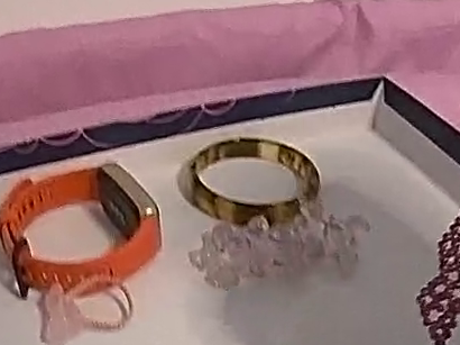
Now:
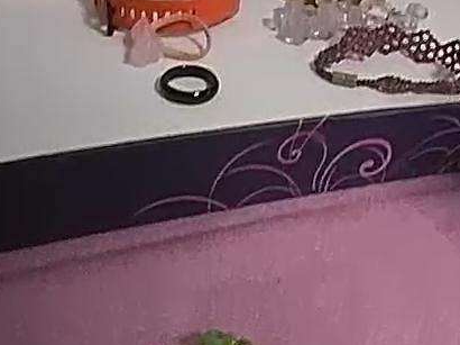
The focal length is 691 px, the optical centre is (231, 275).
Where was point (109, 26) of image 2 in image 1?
[21, 284]
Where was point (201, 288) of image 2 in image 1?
out of view
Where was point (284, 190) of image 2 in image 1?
out of view
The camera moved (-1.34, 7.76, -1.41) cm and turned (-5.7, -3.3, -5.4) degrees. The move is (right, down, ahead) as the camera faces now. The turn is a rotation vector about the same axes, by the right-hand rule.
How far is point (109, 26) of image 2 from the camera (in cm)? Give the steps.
In image 1: (21, 284)
Lens distortion: too large to triangulate
Depth ≈ 27.5 cm
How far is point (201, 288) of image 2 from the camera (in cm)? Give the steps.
In image 1: out of view, so can't triangulate
Depth ≈ 18.9 cm
